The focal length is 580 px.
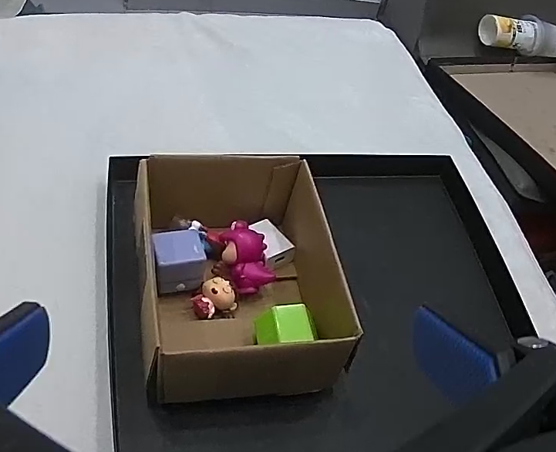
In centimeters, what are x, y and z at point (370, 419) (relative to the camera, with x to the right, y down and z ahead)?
(7.7, 15.9, 45.1)

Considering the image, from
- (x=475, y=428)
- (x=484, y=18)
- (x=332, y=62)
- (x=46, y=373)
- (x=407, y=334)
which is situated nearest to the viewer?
(x=475, y=428)

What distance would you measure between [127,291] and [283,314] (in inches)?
5.53

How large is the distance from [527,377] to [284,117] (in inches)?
24.87

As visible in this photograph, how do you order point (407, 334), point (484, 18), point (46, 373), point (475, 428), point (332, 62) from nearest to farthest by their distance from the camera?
point (475, 428)
point (46, 373)
point (407, 334)
point (332, 62)
point (484, 18)

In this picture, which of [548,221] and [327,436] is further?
[548,221]

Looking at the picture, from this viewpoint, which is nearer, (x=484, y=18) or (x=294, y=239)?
(x=294, y=239)

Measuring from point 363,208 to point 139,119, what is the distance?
0.905 feet

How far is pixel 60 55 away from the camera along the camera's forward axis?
70.4 centimetres

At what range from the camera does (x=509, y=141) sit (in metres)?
0.752

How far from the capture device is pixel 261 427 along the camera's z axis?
428mm

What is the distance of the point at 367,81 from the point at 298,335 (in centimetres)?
46.8

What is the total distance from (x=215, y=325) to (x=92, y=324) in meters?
0.103

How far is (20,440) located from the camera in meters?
0.066

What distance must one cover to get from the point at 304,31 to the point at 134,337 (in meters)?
0.573

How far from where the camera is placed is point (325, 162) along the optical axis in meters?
0.610

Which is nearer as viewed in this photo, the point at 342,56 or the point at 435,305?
the point at 435,305

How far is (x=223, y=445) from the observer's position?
0.411 m

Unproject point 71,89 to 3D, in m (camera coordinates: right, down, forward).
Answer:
(-0.253, -0.165, 0.662)

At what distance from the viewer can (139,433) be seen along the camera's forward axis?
1.317 ft

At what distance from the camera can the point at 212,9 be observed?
170.4 centimetres

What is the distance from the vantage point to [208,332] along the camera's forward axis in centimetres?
46.1

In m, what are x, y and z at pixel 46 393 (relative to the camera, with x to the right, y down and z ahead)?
(-0.176, 0.133, 0.409)
